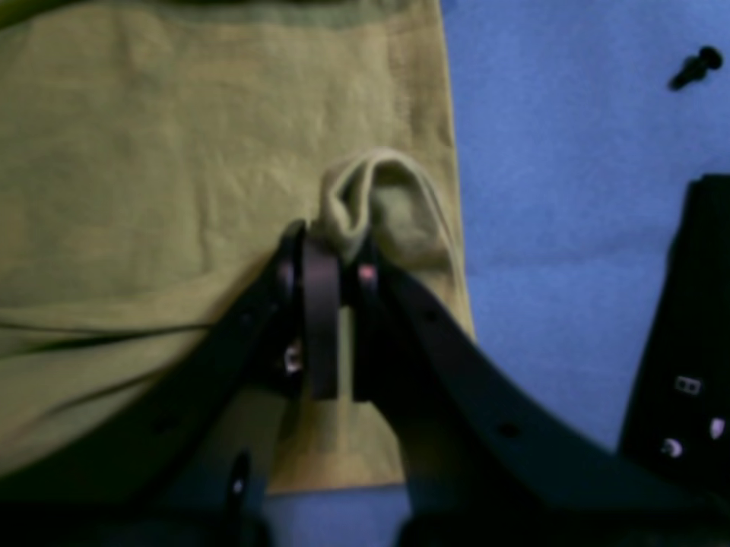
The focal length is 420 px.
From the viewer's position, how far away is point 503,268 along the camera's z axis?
14.6 centimetres

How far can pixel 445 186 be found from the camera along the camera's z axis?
143mm

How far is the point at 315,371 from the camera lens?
0.095 m

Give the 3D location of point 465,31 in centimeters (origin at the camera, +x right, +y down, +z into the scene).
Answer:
(3.5, -8.4, 14.7)

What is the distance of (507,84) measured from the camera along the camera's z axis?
0.147 metres

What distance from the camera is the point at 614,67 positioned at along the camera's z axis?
0.494 feet

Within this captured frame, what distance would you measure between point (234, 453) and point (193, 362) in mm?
17

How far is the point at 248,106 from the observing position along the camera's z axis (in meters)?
0.140

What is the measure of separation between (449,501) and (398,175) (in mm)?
81

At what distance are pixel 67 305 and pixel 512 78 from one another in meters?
0.172

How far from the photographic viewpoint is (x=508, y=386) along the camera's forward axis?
0.217 ft

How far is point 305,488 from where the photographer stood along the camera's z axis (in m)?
0.140

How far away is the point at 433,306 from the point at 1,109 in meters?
0.159

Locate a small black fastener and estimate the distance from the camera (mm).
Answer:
(695,67), 151 mm

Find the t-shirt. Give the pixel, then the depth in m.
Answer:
[78, 189], 0.136 m

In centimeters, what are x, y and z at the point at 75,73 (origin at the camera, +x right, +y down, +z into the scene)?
(-10.0, -6.9, 13.6)
